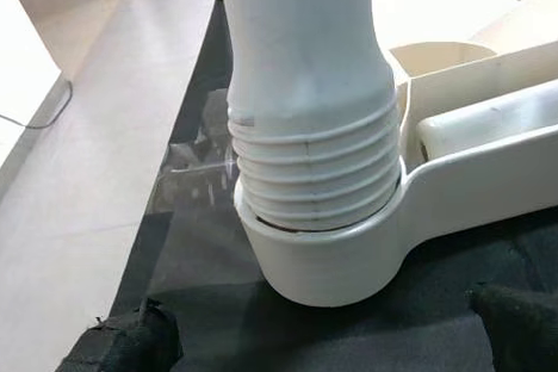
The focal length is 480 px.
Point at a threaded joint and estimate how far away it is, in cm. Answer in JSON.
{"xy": [317, 171], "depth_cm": 16.6}
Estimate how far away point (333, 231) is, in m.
0.18
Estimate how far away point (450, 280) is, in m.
0.23
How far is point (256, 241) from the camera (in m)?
0.21
